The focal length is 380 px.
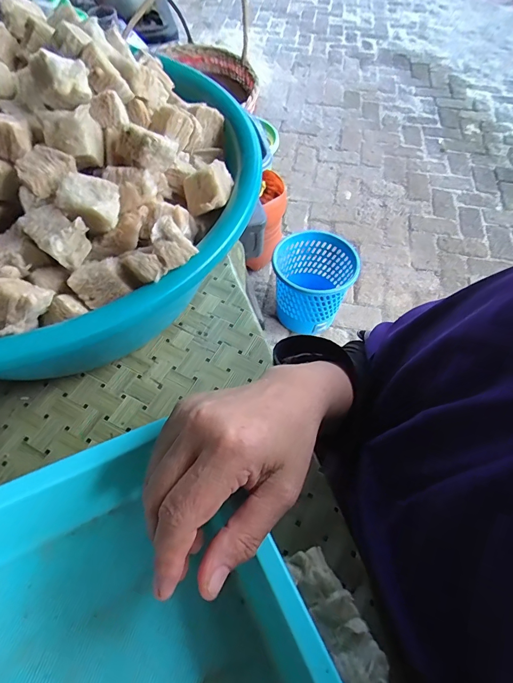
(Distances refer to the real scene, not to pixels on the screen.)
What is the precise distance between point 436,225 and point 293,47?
5.159 ft

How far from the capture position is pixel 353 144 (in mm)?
1866

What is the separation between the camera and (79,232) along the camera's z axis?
0.702ft

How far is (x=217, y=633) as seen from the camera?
21.3cm

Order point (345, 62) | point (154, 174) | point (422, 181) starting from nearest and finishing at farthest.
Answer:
point (154, 174), point (422, 181), point (345, 62)

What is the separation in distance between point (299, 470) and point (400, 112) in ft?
8.08

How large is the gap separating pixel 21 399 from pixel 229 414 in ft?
0.68

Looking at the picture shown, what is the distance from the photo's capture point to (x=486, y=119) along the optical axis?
2.15m

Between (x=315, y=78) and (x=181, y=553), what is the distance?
8.516 feet

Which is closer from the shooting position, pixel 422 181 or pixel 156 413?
pixel 156 413

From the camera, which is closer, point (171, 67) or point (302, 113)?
point (171, 67)

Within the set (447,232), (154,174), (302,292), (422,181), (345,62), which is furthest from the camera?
(345,62)

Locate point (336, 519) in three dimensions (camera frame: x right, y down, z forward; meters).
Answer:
(0.058, 0.128, 0.271)

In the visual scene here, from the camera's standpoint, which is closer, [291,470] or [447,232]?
[291,470]

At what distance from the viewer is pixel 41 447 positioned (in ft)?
0.93

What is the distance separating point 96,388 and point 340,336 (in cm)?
110.8

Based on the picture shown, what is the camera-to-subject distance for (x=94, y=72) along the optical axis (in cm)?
24.7

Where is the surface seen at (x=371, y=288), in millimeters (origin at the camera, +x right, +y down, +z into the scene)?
(438, -201, 1432)

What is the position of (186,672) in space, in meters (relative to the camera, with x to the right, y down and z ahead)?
(-0.038, 0.179, 0.204)

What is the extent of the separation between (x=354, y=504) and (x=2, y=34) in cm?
40.8

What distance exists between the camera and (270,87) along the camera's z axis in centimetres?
206.0

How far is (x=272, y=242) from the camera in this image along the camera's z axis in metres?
1.35

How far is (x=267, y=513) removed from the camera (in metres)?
0.19
